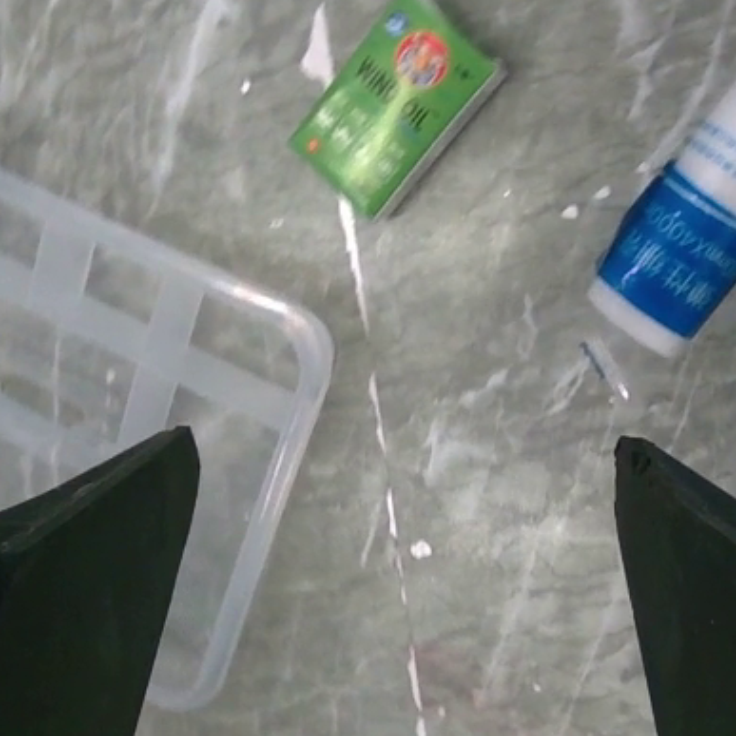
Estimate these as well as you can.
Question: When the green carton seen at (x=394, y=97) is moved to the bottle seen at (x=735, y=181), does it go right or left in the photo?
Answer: Right

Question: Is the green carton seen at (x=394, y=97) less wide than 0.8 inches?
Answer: Nope

